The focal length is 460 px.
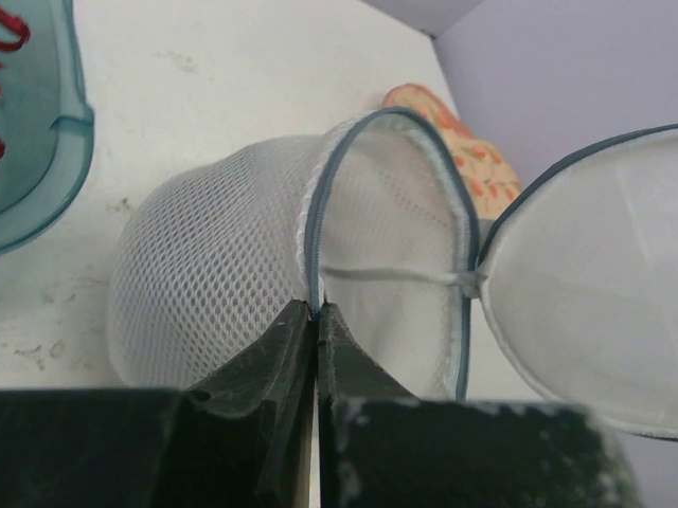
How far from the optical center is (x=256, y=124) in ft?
1.44

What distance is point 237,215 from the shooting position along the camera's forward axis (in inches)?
6.43

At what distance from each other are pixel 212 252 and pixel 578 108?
71.2 centimetres

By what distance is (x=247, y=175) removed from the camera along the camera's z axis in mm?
172

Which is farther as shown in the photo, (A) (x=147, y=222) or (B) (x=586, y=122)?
(B) (x=586, y=122)

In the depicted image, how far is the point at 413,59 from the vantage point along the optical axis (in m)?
0.73

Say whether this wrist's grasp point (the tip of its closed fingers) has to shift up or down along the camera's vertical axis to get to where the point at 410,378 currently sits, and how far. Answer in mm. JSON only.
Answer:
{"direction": "down", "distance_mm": 46}

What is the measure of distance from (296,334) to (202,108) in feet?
1.12

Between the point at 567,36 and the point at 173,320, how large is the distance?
2.538 feet

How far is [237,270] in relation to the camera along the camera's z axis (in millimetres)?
155

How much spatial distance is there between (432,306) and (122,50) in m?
0.31

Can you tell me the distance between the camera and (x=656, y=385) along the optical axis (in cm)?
21.8

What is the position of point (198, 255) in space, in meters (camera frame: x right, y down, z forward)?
(-0.050, 0.001, 0.164)

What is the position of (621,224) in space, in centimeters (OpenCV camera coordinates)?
(13.6, -1.4, 22.1)

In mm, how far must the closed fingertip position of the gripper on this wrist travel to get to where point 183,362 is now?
53

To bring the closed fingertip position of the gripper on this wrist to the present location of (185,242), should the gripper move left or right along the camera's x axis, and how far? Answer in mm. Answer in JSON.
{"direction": "left", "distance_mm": 49}

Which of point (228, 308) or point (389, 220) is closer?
point (228, 308)

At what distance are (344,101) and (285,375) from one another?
513mm

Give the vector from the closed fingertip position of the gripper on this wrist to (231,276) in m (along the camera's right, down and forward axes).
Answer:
(-0.029, -0.011, 0.006)

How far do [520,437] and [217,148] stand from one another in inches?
15.57

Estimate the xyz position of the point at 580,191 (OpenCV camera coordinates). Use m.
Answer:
(0.118, -0.031, 0.225)

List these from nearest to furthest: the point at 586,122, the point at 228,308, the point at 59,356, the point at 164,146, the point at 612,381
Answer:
the point at 228,308 → the point at 612,381 → the point at 59,356 → the point at 164,146 → the point at 586,122

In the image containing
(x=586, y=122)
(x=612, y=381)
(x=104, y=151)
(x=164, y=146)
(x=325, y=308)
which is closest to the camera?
(x=325, y=308)

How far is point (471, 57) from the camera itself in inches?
32.42

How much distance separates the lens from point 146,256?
176 millimetres

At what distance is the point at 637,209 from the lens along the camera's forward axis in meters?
0.22
